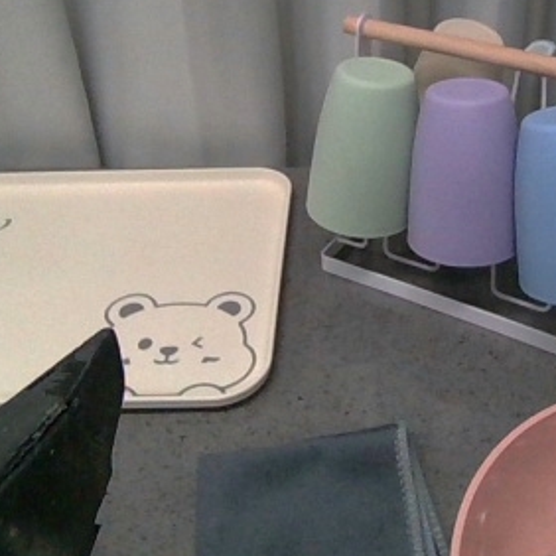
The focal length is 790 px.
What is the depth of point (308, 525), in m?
0.403
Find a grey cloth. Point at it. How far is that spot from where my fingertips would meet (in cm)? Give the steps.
Where the fingertips would meet: at (427, 349), depth ≈ 10.0 cm
Grey cloth: at (318, 529), depth ≈ 40.0 cm
Forward = object depth - fingertip depth = 40.0 - 10.0 = 30.0 cm
Right of the fingertips ≈ -3.2 cm
Down from the fingertips ≈ 16.0 cm
Straight-line distance = √(forward² + right² + down²) = √(30.0² + (-3.2)² + 16.0²) = 34.2 cm
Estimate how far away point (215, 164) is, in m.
0.738
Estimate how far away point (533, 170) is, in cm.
46.2
